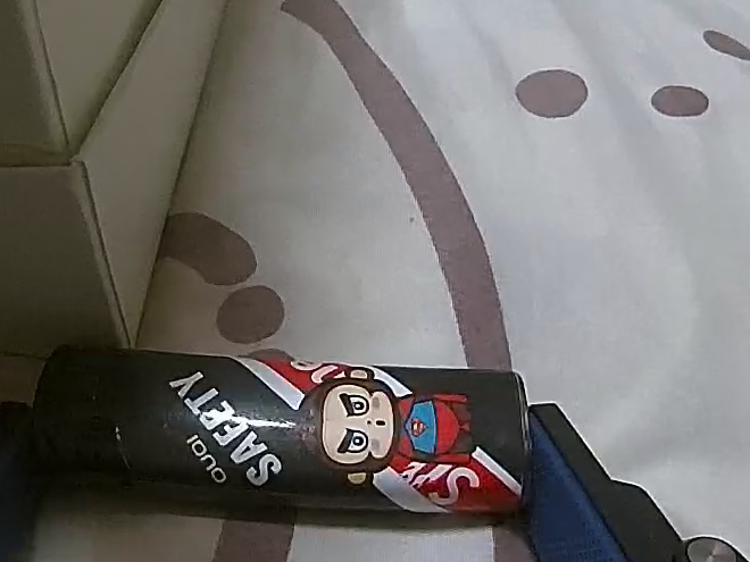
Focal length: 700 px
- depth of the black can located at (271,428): 10 centimeters
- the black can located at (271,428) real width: 2 centimeters
